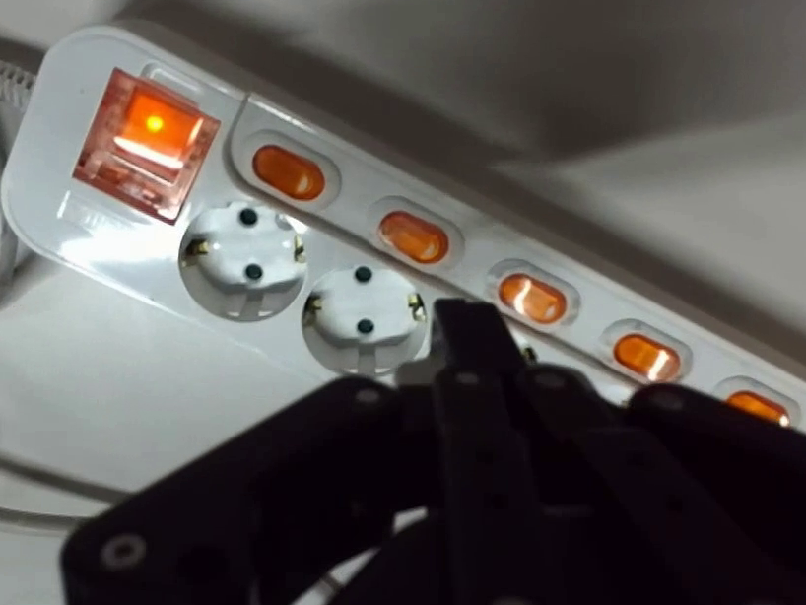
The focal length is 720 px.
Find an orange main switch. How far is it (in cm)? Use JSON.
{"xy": [647, 357], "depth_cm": 22.9}
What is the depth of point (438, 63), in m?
0.234
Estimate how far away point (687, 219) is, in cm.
24.8
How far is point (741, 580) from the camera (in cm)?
7.3
